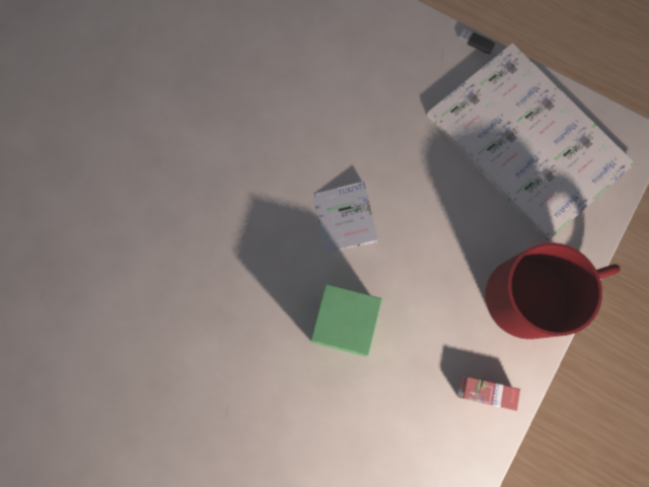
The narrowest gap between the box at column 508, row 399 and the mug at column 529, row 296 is 2.0 inches.
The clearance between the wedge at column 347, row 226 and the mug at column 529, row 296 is 4.9 inches.
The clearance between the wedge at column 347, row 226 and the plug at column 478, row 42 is 8.3 inches.
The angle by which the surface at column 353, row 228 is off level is 11 deg.
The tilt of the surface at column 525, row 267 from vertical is 90 deg.
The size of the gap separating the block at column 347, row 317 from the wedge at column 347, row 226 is 1.6 inches.
